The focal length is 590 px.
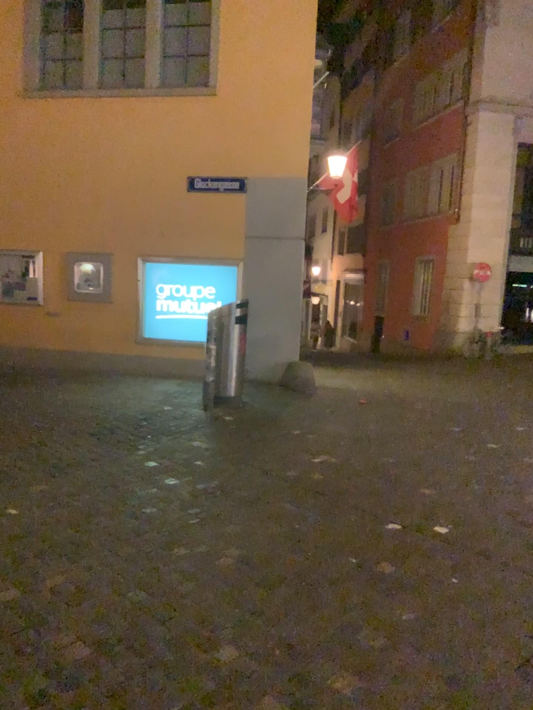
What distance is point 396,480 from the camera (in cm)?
456

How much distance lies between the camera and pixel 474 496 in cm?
429

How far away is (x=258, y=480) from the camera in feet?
14.6

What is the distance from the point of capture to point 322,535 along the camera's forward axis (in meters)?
3.53

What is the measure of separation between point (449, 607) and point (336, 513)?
117 cm

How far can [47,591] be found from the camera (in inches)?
110

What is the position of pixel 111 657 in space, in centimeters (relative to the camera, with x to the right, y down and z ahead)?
(-61, 122, 233)

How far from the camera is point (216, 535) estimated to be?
3465 mm

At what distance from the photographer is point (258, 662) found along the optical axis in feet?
7.64

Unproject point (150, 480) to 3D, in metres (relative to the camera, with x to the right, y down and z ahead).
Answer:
(-0.85, 0.97, 4.36)

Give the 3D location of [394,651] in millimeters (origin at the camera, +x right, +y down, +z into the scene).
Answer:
(525, 1244, 2422)

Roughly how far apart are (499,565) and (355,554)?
78cm

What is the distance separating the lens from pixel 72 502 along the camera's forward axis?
3.86 meters

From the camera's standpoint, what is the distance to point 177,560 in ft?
10.3

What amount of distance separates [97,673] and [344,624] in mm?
1048
